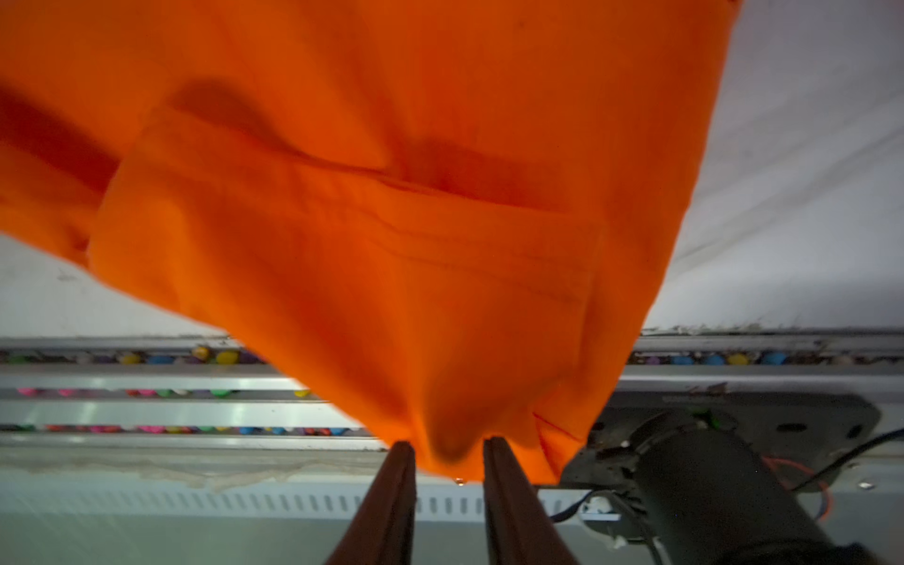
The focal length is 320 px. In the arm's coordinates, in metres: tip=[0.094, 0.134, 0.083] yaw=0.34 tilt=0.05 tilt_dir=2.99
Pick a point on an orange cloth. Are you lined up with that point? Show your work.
Orange cloth: pixel (397, 185)
Where the gripper would land: (456, 316)
Gap right in the image: about -0.023 m
Gap up in the image: about 0.065 m
Image right, in the arm's axes = (cos(yaw), sin(yaw)) = (cos(0.34), sin(0.34)) = (0.943, 0.333)
Image up, in the arm's axes = (-sin(yaw), cos(yaw)) = (-0.333, 0.943)
Move = gap right * image right + gap up * image up = -0.023 * (0.943, 0.333) + 0.065 * (-0.333, 0.943) = (-0.043, 0.054) m
Goal = tip + move = (0.094, 0.134) + (-0.043, 0.054) = (0.051, 0.188) m
Length of the move = sqrt((-0.043)^2 + 0.054^2) = 0.069 m
Lined up (within 0.02 m)? 0.069 >= 0.02, so no
